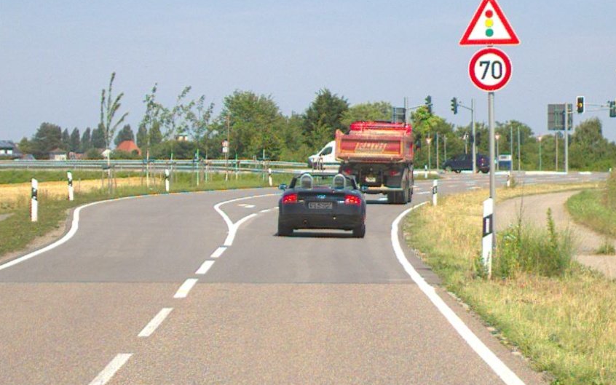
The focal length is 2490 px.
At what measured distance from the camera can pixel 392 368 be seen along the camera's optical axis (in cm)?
1805

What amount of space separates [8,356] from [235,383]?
9.69 feet

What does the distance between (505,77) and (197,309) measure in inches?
378

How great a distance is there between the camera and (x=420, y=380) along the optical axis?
56.0ft

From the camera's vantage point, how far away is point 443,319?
76.9 ft

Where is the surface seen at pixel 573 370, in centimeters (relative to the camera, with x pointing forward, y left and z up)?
(1765, -188, -126)

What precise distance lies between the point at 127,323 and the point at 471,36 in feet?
38.6

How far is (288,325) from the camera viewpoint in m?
22.5

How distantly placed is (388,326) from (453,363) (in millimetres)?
4047

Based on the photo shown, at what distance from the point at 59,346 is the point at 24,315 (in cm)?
396

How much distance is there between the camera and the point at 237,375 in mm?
17414

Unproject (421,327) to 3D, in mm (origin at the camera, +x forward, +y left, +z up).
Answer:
(22427, -1025, -1203)

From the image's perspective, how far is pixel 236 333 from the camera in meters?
21.5

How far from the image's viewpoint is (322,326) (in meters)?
22.5

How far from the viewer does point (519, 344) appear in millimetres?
20374

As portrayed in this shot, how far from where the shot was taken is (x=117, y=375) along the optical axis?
17395mm

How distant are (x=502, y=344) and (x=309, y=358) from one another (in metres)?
2.18

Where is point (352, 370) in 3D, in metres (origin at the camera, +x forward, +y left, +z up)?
(17.61, -0.31, -1.25)
